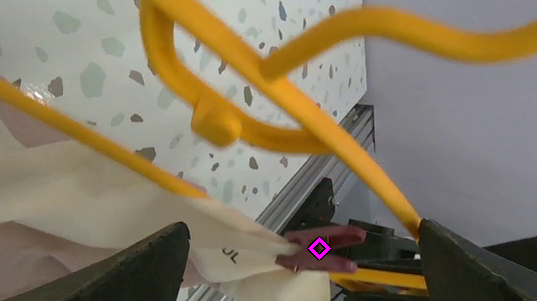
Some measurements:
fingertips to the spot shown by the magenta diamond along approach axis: 1.2 centimetres.
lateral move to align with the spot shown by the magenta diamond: Right by 0.5 centimetres.
